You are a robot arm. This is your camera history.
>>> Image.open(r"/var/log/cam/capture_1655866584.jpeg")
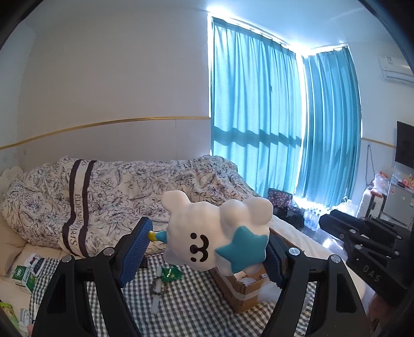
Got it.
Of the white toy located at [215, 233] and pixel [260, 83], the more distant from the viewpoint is pixel [260, 83].
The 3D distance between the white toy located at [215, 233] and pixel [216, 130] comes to 1.56 m.
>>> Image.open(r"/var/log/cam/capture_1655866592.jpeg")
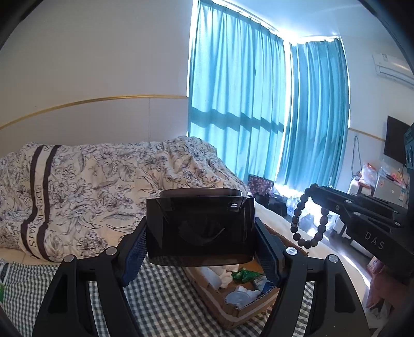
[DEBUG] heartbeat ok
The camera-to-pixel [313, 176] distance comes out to 1.83 m.
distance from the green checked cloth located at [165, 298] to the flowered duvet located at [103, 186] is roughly 0.53 m
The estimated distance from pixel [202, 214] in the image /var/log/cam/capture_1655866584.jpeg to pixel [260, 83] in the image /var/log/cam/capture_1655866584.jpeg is 1.98 m.
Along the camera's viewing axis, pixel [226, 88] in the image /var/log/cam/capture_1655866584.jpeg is 1.44 m out.
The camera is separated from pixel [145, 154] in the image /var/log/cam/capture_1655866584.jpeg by 1.29 m.
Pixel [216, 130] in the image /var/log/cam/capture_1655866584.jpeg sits 1.54 m from the camera.
